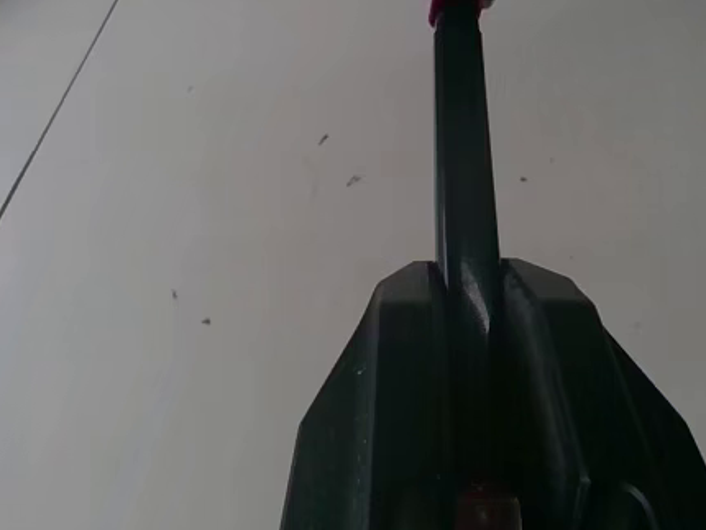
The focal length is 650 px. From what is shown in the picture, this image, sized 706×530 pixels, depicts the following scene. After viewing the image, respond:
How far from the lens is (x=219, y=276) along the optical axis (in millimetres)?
231

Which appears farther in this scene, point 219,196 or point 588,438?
point 219,196

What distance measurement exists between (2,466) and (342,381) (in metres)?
0.182

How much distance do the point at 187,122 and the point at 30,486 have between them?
0.155m

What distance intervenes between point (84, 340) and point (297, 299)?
77 mm

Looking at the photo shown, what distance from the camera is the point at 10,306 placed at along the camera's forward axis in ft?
0.819

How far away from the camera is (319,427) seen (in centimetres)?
6.8

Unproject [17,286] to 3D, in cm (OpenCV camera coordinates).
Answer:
(-12.7, 0.8, 25.5)

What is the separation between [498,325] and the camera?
0.275 feet

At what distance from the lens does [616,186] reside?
208 mm

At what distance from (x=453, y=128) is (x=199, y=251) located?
0.154 metres

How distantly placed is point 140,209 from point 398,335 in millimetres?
211

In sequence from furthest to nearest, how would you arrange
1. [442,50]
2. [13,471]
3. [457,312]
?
[13,471]
[442,50]
[457,312]

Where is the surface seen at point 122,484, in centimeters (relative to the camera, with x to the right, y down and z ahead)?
(-6.6, 6.4, 19.6)

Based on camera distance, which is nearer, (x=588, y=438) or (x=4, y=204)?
(x=588, y=438)

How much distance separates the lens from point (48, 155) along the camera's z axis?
0.976 ft

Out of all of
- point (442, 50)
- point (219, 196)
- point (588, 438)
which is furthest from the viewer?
point (219, 196)

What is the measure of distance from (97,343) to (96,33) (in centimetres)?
19.8

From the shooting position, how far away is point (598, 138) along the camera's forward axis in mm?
220

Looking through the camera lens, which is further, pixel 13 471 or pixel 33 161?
pixel 33 161

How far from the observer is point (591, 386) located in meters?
0.064

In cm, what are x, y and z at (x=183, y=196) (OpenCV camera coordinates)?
(-6.6, -2.7, 26.0)

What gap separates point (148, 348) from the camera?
0.221 meters
